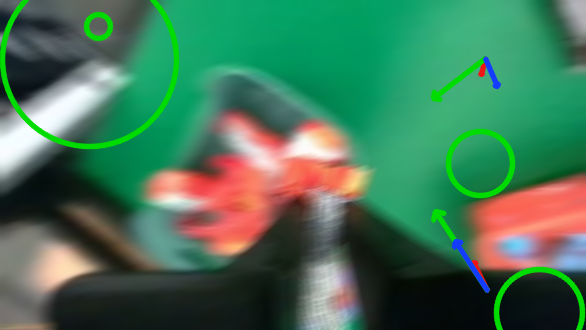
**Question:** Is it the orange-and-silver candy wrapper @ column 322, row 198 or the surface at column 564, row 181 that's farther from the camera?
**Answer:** The surface at column 564, row 181.

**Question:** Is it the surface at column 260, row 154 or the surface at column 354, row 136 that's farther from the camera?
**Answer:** The surface at column 354, row 136.

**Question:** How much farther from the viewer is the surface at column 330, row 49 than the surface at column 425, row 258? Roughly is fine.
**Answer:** 145 mm.

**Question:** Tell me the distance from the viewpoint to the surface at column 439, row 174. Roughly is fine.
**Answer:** 220 mm.

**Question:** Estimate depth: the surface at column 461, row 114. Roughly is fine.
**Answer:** 205 mm.

